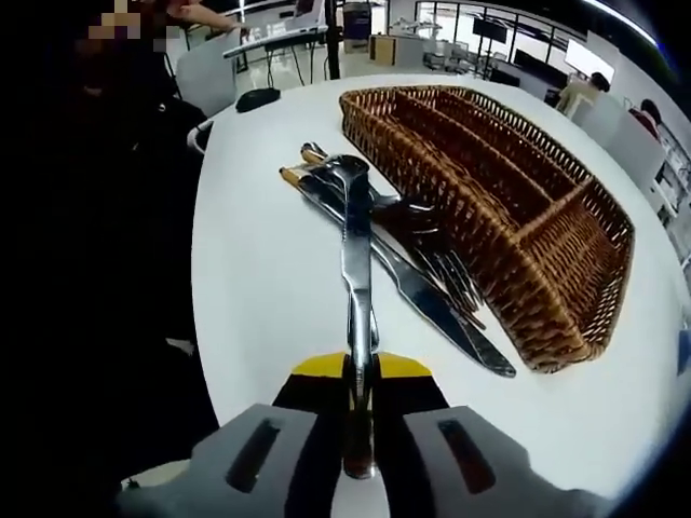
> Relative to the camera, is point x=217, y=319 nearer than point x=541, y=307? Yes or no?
No.
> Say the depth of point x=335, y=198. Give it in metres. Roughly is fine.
0.19 meters.
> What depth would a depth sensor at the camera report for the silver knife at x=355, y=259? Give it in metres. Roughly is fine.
0.16 meters.
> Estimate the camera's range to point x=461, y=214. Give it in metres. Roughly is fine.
0.14 meters.
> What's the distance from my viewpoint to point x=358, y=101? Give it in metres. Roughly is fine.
0.26 meters.
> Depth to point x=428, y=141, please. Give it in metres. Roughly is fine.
0.25 meters.
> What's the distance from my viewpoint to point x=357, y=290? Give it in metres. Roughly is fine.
0.15 meters.
